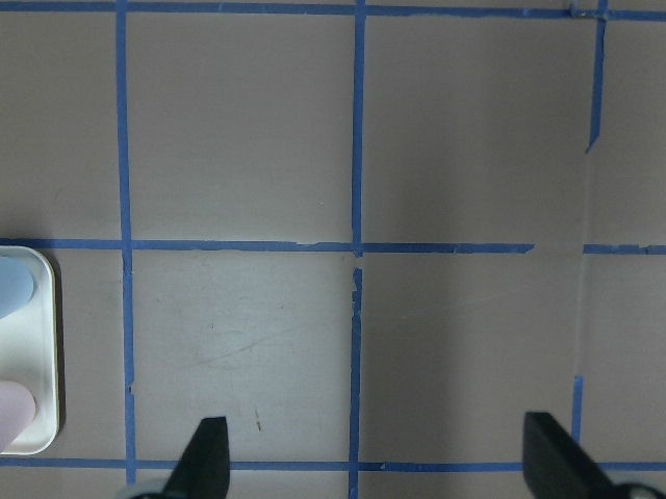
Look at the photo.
What's the distance from my viewpoint to the spot at (529, 379)?
Around 524 millimeters
What's the distance from my viewpoint to the spot at (281, 97)?
Around 486 millimeters
What's the distance from my viewpoint to the spot at (51, 221)?
Around 497 millimeters
What's the distance from my viewpoint to the spot at (111, 87)?
Around 482 millimeters
What's the distance from my viewpoint to the spot at (304, 316)?
Around 512 millimeters
What's the distance from my viewpoint to the spot at (276, 190)?
Around 497 millimeters
From the camera, how far is the spot at (647, 441)?
Around 534 millimeters
Roughly how far is the spot at (111, 87) from the spot at (276, 190) in the actual scene?
Around 191 millimeters
